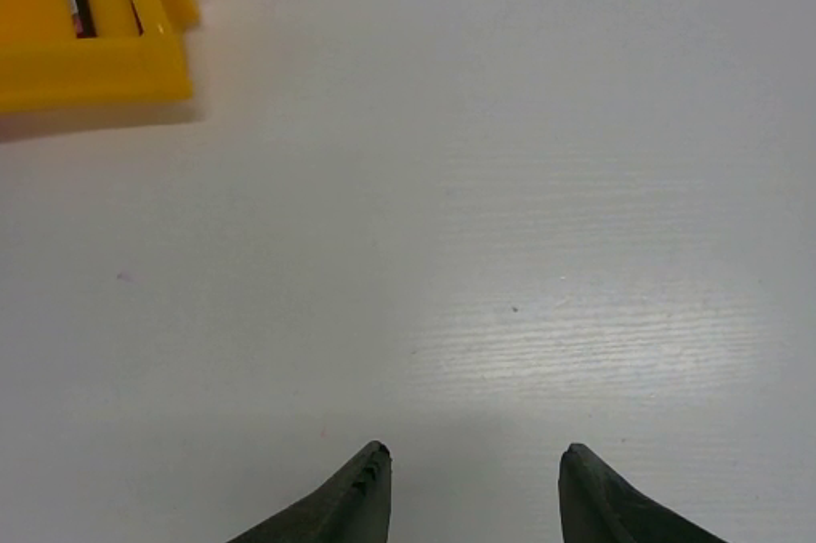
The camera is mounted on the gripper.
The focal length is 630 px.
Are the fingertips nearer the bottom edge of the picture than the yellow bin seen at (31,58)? Yes.
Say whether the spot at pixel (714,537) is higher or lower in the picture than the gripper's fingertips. Lower.
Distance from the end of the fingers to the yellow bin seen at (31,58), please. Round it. 29 cm.
